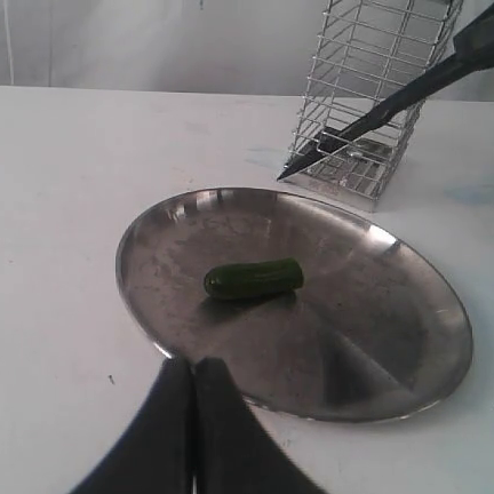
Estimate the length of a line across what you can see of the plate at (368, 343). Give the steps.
Actual span: about 25.3 cm
Opposite edges: (120, 243), (468, 367)
Span in the image = sqrt((468 - 120)^2 + (367 - 243)^2) = 369 px
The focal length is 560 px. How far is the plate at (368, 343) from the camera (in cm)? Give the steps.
Distance from the camera = focal length * actual span / span in the image = 560 * 25.3 / 369 = 38.4 cm
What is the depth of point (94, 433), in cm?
29.7
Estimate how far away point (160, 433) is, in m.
0.085
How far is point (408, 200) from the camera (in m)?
0.594
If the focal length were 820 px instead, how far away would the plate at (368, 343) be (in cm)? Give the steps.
Distance from the camera = focal length * actual span / span in the image = 820 * 25.3 / 369 = 56.2 cm
